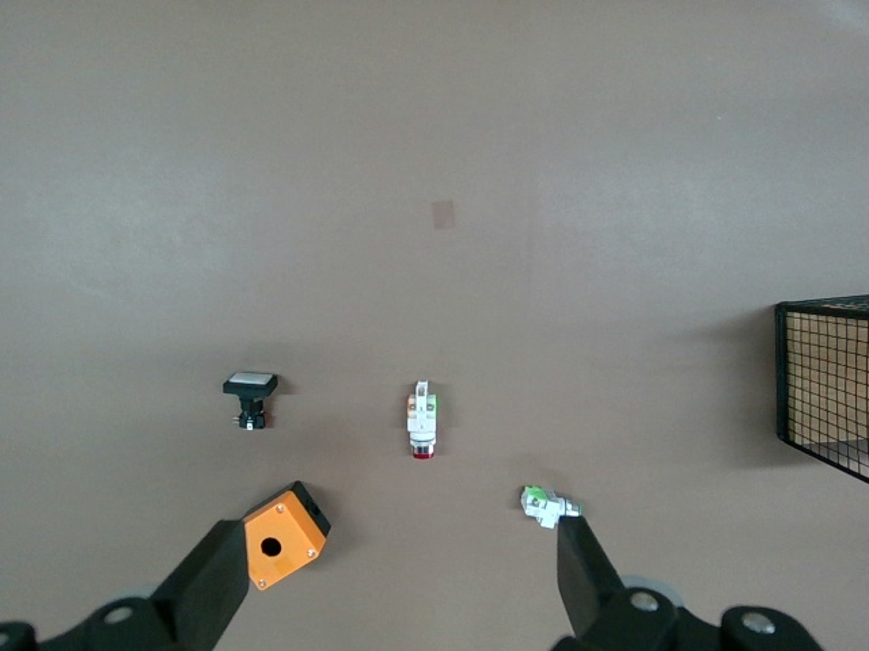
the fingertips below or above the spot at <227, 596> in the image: Above.
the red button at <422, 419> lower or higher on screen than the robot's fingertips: Higher.
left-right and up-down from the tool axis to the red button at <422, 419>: Left 7 millimetres / down 66 millimetres.
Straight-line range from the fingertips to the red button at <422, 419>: 397 millimetres.
